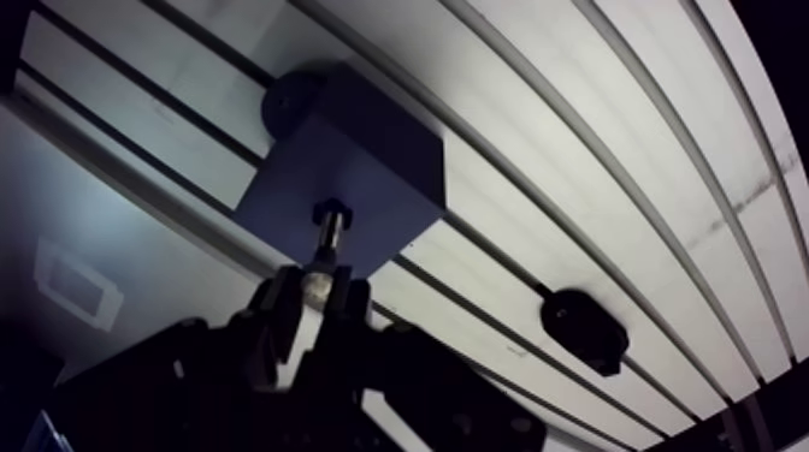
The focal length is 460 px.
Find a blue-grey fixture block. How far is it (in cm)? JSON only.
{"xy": [358, 154], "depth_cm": 19.1}
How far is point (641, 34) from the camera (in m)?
0.209
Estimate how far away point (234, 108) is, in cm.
25.4
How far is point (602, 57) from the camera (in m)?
0.221
